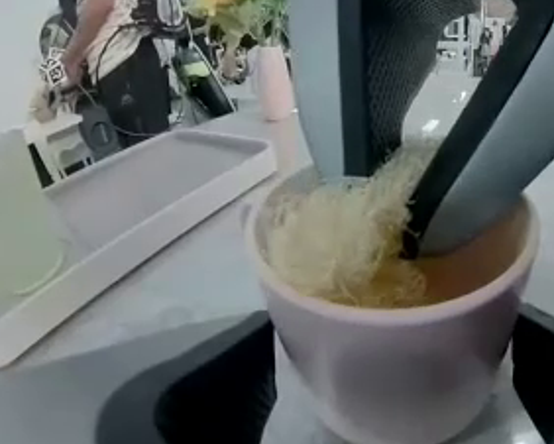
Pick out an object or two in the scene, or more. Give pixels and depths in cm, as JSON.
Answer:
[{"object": "cup", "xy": [393, 348], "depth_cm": 5.5}]

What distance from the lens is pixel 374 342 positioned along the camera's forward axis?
2.21 inches

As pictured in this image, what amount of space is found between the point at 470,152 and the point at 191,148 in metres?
0.40

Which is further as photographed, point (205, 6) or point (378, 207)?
point (205, 6)

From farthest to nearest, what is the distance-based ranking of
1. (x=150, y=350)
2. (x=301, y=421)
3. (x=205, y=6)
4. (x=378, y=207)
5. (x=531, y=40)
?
(x=205, y=6) → (x=150, y=350) → (x=301, y=421) → (x=378, y=207) → (x=531, y=40)

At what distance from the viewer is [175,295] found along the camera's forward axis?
0.656 feet

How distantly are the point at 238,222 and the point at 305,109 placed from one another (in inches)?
6.65

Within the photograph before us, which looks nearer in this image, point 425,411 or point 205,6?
point 425,411

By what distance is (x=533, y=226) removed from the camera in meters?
0.04

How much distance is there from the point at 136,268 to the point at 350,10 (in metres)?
0.22

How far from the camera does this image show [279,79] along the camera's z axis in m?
0.47

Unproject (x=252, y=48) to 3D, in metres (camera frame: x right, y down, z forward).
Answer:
(-0.056, -0.276, 0.450)

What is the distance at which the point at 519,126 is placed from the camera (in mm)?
54

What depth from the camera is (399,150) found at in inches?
3.67

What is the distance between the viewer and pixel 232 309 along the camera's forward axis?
181 mm

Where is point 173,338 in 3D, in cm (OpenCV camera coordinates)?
(-5.9, 6.4, 17.2)

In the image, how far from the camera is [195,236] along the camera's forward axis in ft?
0.82

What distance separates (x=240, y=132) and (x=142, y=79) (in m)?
0.77
